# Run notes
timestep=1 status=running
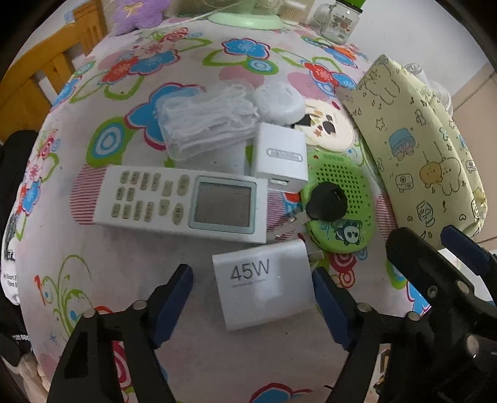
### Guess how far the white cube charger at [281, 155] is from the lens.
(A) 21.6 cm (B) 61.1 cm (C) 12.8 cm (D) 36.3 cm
(C)

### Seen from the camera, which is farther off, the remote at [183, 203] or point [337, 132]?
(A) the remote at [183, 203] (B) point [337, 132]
(B)

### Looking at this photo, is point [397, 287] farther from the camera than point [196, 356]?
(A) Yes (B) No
(A)

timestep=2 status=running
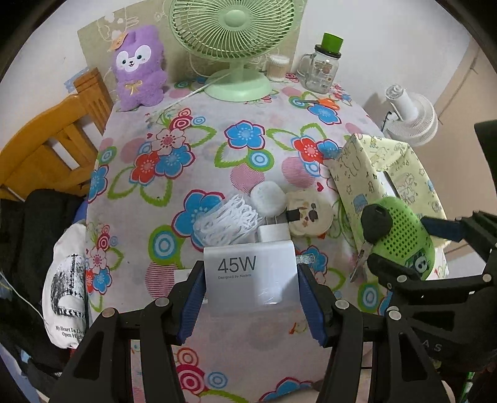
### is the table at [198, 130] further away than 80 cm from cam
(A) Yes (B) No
(B)

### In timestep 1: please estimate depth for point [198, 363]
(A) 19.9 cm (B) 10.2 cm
(B)

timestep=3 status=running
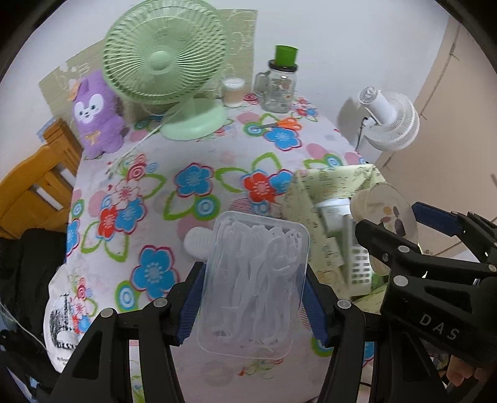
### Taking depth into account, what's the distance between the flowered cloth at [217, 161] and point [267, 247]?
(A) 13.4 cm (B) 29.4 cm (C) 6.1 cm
(B)

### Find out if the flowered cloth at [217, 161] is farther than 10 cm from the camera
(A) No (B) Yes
(B)

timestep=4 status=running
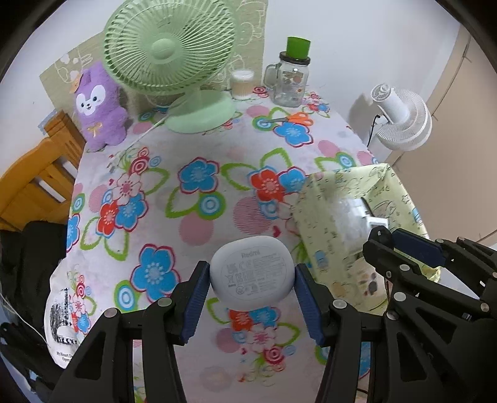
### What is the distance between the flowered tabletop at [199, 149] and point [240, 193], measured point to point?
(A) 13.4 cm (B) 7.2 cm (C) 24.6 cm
(A)

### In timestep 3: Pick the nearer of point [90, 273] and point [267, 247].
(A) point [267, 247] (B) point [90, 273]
(A)

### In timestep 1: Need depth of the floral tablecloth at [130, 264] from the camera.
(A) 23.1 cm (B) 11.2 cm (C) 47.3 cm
(B)

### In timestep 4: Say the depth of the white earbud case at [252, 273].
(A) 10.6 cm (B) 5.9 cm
(A)

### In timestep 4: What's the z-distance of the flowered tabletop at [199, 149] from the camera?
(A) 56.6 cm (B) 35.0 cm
(B)

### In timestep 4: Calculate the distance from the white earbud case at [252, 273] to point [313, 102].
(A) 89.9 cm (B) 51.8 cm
(B)

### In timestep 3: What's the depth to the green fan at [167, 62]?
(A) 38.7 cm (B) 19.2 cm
(B)

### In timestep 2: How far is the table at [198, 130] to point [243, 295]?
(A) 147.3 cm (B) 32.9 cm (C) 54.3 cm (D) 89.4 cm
(B)

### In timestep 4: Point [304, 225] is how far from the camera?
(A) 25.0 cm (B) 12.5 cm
(A)

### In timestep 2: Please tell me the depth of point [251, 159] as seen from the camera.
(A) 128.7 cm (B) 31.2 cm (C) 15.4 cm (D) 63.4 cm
(B)

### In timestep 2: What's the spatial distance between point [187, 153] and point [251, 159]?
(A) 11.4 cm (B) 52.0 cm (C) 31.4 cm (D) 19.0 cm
(A)

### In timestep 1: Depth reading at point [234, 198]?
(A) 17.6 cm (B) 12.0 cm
(B)

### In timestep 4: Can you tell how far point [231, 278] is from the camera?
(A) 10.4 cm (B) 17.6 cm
(A)

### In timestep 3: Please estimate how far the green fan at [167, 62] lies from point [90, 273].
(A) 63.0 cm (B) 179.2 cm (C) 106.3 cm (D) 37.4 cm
(D)

